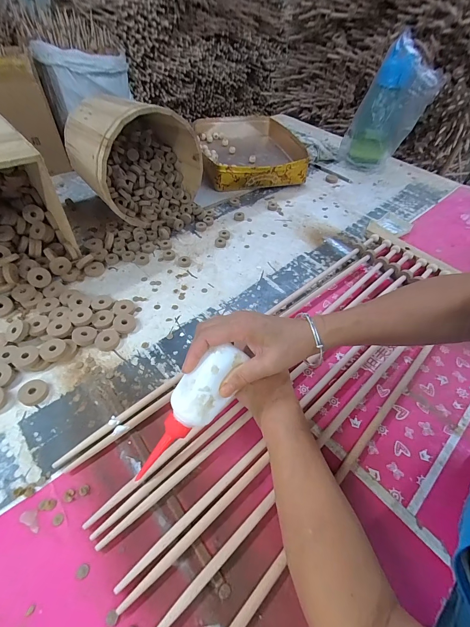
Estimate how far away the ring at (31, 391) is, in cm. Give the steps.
Opposite edges: (17, 393), (48, 393)
Physical size: about 4.4 cm
Apparent size = 48 - 17 = 31 px
Focal length: about 290 px
Depth = focal length * physical size / apparent size = 290 * 4.4 / 31 = 41.2 cm
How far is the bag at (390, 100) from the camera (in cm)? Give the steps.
Opposite edges: (408, 32), (339, 160)
Physical size: about 39.2 cm
Apparent size = sqrt((408 - 339)^2 + (160 - 32)^2) = 145 px
Depth = focal length * physical size / apparent size = 290 * 39.2 / 145 = 78.4 cm
